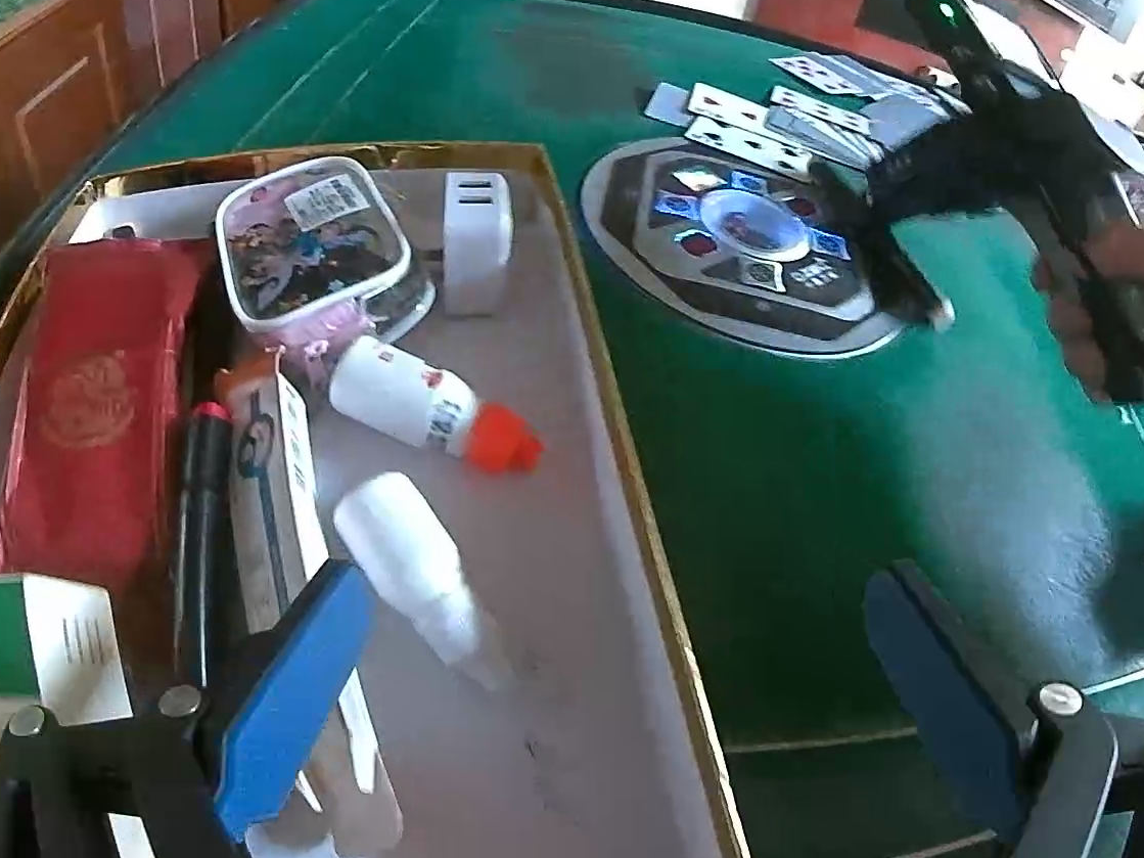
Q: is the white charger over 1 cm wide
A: yes
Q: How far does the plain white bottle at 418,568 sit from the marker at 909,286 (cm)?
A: 29.5
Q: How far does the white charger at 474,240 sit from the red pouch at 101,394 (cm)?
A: 14.2
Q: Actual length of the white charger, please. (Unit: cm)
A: 5.6
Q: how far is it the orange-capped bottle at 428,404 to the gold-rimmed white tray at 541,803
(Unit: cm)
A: 12.1
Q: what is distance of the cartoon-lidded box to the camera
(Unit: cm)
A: 20.4
